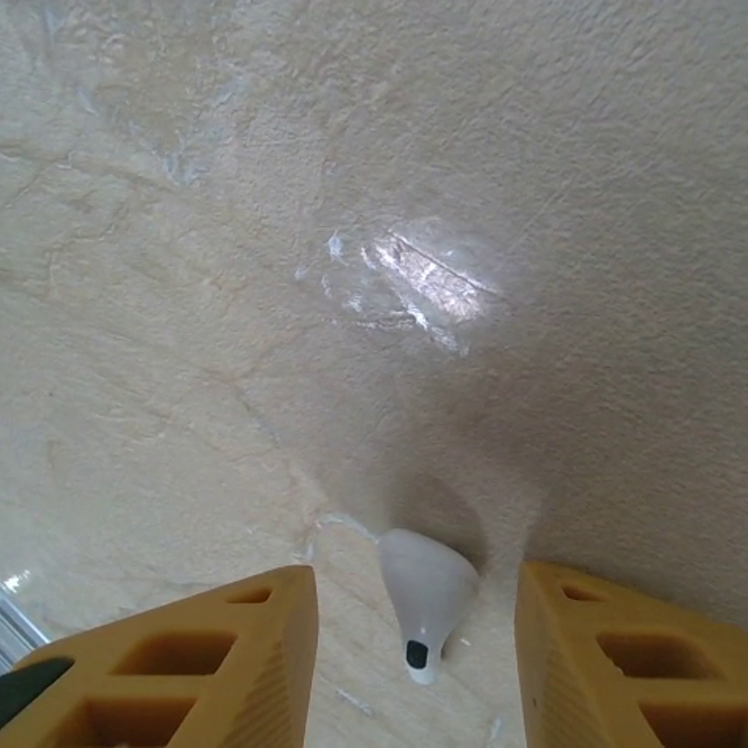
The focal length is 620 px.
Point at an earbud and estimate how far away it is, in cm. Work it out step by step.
Position in the image: (429, 580)
Opposite edges: (396, 610), (476, 589)
Span in pixels = √((476 - 396)² + (610 - 589)²) = 83 px
Actual span ≈ 1.3 cm
Depth = focal length × actual span / span in pixels = 620 × 1.3 / 83 = 9.7 cm
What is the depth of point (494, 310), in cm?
7.9
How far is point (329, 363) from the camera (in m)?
0.095
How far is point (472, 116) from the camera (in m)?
0.071
